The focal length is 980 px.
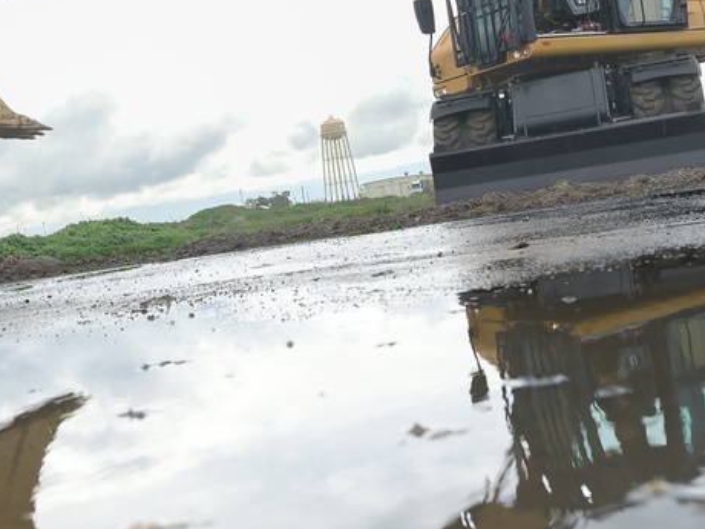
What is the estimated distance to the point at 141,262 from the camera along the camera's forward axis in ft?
46.8

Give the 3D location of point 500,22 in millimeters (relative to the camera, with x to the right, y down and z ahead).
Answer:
(2142, -3499, 13900)

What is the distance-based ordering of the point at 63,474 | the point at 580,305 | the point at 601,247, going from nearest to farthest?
1. the point at 63,474
2. the point at 580,305
3. the point at 601,247

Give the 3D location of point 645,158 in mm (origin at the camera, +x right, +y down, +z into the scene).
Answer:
(4293, -1550, 14129)

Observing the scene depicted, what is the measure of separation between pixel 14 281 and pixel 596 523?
13.1m

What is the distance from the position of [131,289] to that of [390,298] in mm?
4180

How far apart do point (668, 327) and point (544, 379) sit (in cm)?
55

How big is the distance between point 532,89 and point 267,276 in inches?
324

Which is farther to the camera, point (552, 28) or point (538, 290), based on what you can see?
point (552, 28)

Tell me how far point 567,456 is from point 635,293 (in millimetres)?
1872

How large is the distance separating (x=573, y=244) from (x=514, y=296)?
2.19 meters

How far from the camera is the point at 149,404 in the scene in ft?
9.44

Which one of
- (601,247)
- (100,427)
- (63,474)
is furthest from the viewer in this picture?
(601,247)

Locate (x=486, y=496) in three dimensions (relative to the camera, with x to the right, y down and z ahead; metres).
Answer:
(0.22, 0.37, 1.60)

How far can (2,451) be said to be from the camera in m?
2.57

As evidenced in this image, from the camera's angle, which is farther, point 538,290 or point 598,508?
point 538,290

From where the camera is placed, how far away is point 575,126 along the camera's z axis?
14.5 meters

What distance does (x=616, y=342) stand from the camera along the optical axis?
2632 mm

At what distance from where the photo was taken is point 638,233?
20.0 feet

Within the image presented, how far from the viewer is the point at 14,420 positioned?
2.95m

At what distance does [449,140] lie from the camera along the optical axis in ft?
50.6

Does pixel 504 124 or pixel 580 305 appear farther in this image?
pixel 504 124

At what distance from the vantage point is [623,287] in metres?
3.70
